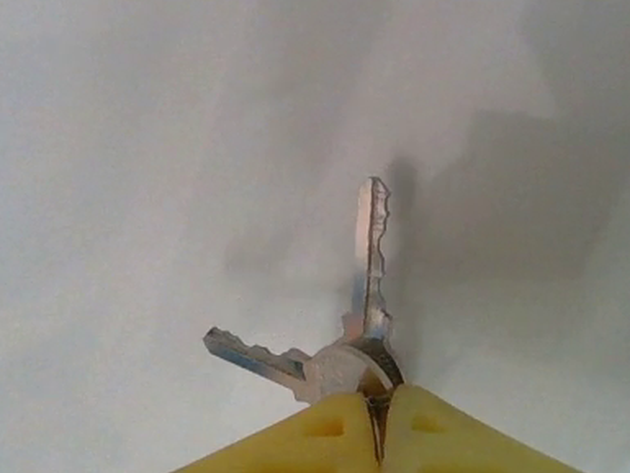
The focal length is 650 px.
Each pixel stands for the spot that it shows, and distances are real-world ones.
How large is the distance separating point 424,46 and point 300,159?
0.093 ft

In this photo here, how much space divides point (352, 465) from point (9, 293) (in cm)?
10.9

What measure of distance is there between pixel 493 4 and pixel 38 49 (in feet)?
0.280

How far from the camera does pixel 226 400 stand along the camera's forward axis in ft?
0.440

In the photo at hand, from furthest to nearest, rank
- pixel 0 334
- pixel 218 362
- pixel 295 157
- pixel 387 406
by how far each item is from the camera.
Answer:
pixel 0 334, pixel 218 362, pixel 295 157, pixel 387 406

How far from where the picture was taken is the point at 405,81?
95 mm

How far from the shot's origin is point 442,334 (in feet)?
0.353

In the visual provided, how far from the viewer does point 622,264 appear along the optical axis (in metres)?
0.091

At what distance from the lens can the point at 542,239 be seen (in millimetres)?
95

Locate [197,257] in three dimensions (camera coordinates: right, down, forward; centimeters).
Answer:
(-2.2, 0.4, 12.5)

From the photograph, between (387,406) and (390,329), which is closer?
(387,406)

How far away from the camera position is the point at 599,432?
0.102m

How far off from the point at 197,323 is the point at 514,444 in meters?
0.073

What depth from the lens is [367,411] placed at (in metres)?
0.086

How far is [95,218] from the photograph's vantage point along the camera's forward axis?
0.433 ft

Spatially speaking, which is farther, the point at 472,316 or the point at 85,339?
the point at 85,339

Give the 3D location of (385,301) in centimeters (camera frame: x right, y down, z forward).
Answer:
(1.2, 1.1, 11.0)

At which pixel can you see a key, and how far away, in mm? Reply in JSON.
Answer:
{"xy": [373, 244], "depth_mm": 101}
